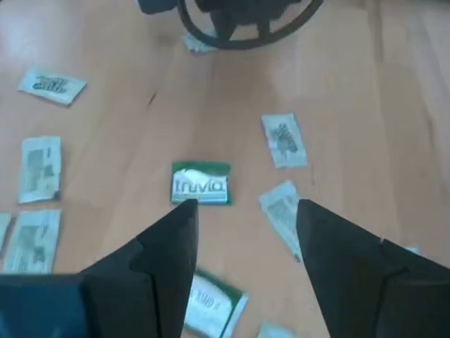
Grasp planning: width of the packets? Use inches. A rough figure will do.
2 inches
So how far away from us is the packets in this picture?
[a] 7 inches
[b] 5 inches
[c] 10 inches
c
